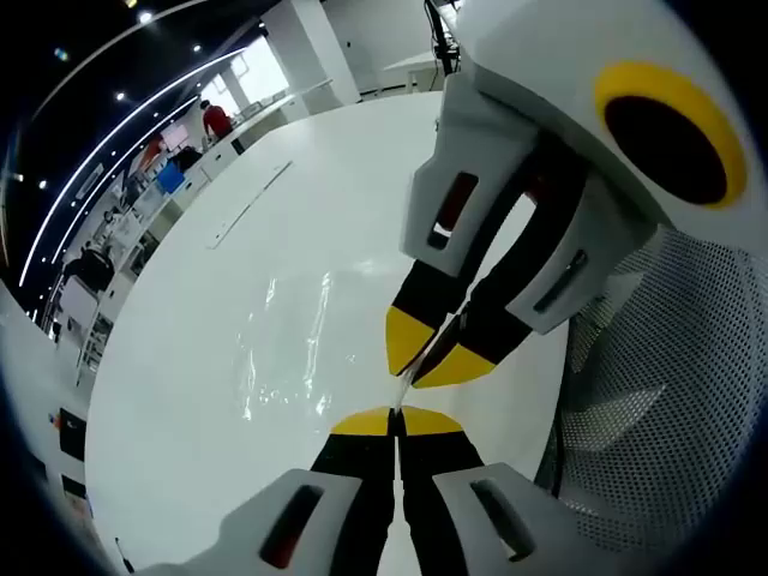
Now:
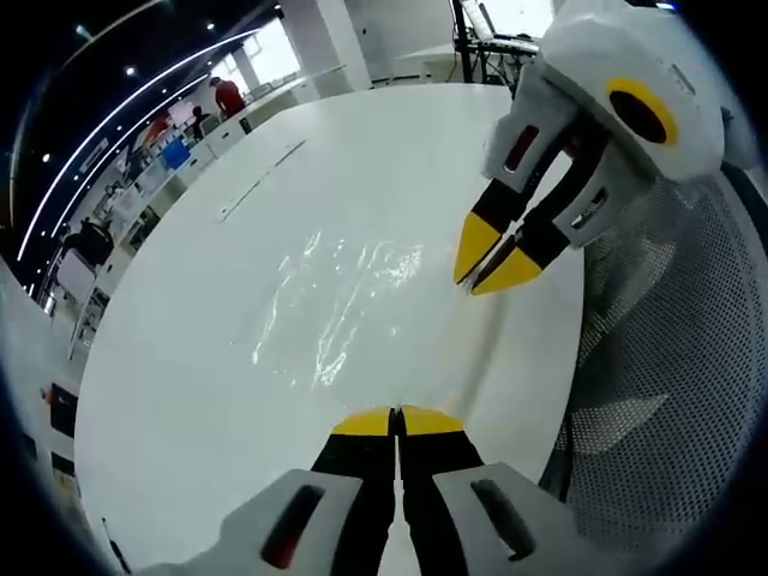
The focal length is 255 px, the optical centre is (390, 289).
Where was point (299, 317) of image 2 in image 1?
[287, 338]
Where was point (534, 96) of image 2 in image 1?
moved
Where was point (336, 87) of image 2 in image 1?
[325, 102]
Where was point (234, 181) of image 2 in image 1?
[226, 206]
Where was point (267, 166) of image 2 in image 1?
[256, 189]
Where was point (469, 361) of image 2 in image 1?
hidden
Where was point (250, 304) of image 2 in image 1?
[242, 327]
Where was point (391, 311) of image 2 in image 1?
[374, 328]
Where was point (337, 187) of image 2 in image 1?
[322, 207]
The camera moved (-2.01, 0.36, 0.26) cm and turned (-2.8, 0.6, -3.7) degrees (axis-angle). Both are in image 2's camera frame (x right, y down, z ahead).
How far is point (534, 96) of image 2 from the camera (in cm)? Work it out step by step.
Same point in image 1: it moved, so can't triangulate
Depth: about 7.7 cm
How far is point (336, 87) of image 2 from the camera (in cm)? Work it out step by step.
Same point in image 1: (325, 102)
Lens distortion: too large to triangulate
Depth: about 268.3 cm
